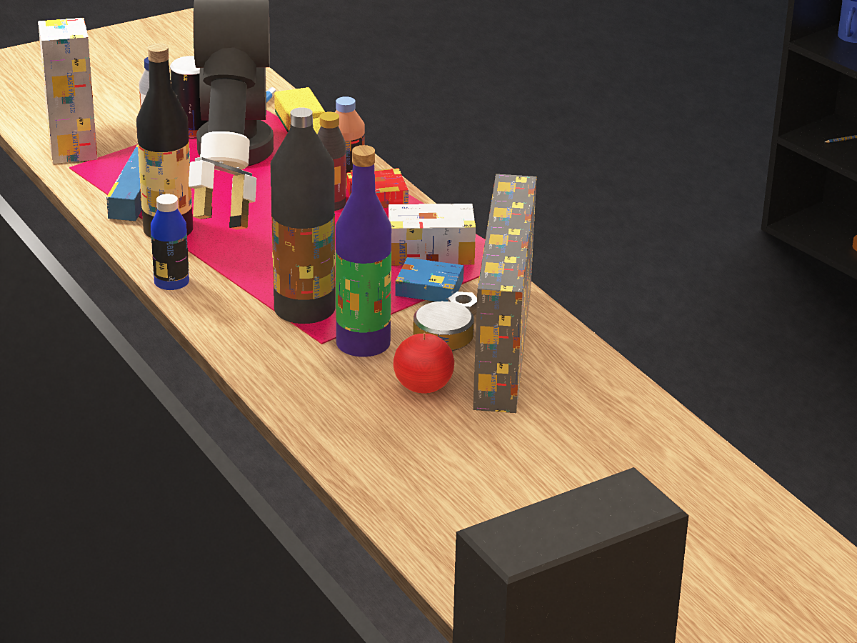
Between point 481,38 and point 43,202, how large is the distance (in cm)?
142.3

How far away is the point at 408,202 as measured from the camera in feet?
10.493

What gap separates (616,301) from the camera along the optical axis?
4.446 metres

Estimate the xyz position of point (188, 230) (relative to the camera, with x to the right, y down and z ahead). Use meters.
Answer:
(-0.364, -0.138, 3.098)

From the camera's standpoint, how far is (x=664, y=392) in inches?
108.94

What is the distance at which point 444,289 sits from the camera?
2935 mm

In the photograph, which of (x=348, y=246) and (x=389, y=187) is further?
(x=389, y=187)

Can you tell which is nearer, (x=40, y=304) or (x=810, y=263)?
(x=40, y=304)

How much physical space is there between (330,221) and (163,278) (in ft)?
0.953

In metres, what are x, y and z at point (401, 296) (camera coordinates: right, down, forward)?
(-0.039, -0.037, 2.958)

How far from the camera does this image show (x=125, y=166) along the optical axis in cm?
320.2

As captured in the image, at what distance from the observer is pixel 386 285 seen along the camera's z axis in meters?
2.783

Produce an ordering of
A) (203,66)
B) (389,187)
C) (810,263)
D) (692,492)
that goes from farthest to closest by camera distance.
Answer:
(810,263), (389,187), (203,66), (692,492)

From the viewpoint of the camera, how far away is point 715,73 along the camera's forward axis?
213.97 inches

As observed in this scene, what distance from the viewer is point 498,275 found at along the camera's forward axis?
2651 mm

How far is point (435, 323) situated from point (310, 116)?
0.337 metres

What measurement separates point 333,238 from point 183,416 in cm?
54.8

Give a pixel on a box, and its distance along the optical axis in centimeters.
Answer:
(68, 90), 322.3 centimeters
